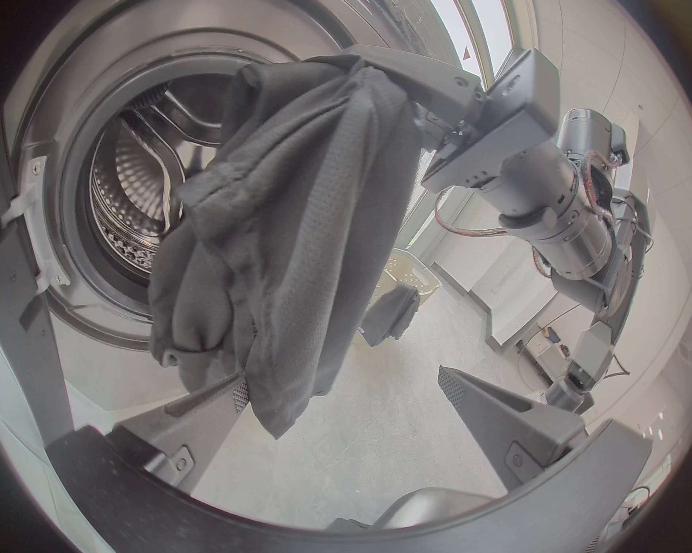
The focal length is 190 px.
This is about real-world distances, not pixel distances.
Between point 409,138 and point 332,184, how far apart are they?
0.045 m

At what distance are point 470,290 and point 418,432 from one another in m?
2.144

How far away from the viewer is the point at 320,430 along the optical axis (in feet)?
1.486

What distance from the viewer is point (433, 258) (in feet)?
7.610

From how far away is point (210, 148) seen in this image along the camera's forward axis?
0.984 feet

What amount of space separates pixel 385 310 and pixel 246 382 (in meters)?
0.558

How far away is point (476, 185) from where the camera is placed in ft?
0.290

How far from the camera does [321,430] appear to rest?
17.87 inches

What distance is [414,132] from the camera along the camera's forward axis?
0.071m

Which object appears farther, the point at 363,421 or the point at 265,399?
the point at 363,421

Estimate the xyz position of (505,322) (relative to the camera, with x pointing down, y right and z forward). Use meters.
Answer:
(0.424, 1.474, 1.416)

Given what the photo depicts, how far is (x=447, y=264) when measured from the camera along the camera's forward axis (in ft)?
7.210

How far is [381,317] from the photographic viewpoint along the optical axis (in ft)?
2.027

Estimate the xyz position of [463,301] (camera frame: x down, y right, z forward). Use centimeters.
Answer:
(29.4, 139.4, 203.0)

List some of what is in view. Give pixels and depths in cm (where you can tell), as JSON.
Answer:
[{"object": "basket", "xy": [411, 275], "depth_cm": 93.5}, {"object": "garment", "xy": [294, 235]}]

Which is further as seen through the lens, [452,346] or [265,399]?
[452,346]

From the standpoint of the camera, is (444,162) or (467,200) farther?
(467,200)

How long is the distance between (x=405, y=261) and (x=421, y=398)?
651 millimetres
